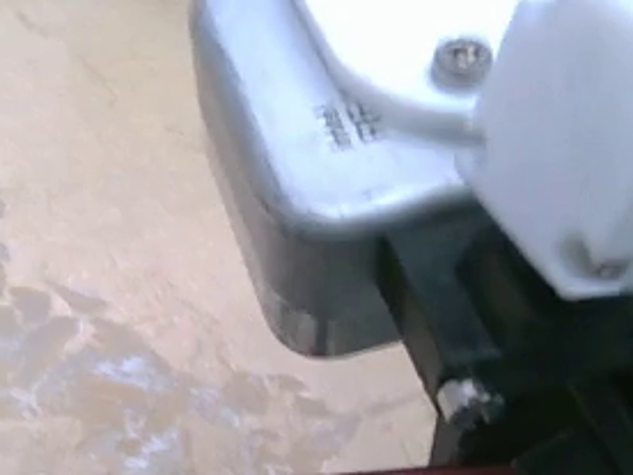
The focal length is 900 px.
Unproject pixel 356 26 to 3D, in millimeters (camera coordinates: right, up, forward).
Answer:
(4, 21, 94)

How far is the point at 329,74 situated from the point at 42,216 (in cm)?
27.7

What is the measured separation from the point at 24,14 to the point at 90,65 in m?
0.047

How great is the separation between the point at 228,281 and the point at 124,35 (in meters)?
0.170

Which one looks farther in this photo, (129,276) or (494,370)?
(129,276)

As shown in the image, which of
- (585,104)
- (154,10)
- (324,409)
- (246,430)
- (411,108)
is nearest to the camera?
(585,104)

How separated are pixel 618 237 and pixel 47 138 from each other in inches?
13.73

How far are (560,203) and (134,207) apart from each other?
0.317 metres

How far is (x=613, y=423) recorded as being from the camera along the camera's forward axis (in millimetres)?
120

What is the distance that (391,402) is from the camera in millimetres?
345

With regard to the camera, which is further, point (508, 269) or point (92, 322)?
point (92, 322)

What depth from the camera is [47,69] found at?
0.418m

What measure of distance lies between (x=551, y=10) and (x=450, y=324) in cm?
2.6

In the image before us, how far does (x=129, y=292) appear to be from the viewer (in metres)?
0.335

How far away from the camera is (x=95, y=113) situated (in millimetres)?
407

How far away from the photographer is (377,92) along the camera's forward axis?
3.50 inches

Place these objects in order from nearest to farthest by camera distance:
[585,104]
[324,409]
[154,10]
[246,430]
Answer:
[585,104] < [246,430] < [324,409] < [154,10]

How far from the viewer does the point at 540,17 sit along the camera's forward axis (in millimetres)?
69

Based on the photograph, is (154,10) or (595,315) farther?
(154,10)

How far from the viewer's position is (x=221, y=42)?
98 mm

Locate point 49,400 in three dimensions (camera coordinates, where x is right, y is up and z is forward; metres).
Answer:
(-0.089, -0.054, 0.285)

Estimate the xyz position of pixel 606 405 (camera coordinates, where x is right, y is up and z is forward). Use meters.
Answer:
(0.038, -0.022, 0.121)

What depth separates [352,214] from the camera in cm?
8.4
